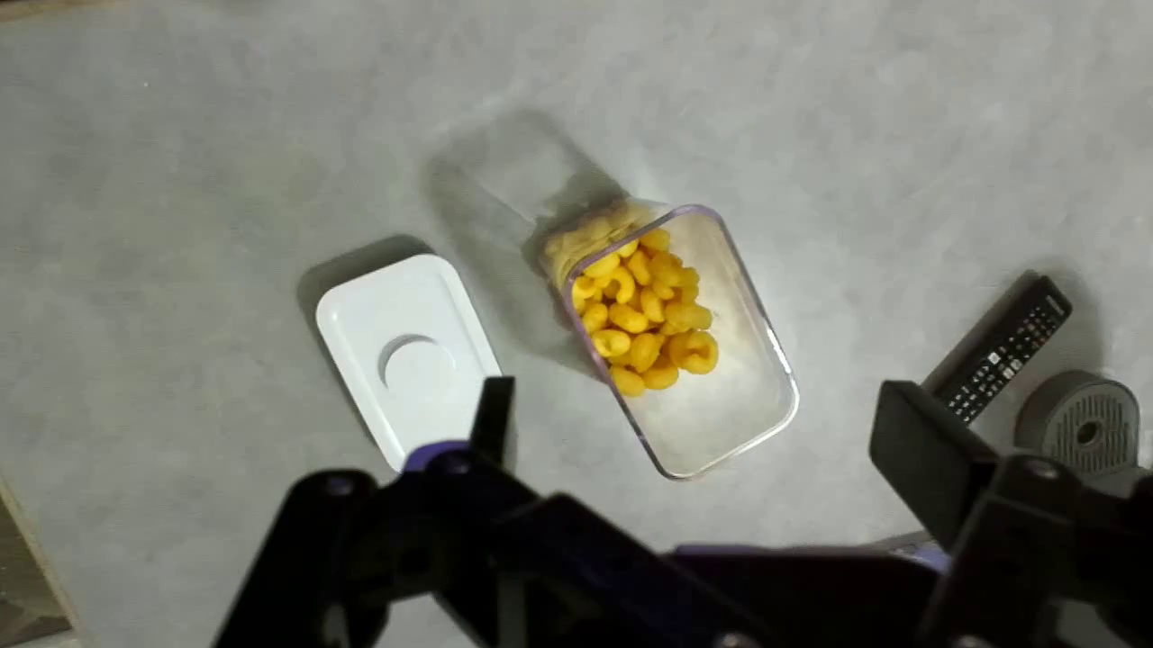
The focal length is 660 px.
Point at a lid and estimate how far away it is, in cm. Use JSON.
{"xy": [402, 334], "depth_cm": 49.3}
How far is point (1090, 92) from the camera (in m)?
0.57
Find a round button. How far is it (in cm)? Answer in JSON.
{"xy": [418, 365], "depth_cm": 50.9}
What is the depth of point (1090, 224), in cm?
61.0
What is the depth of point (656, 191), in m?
0.52
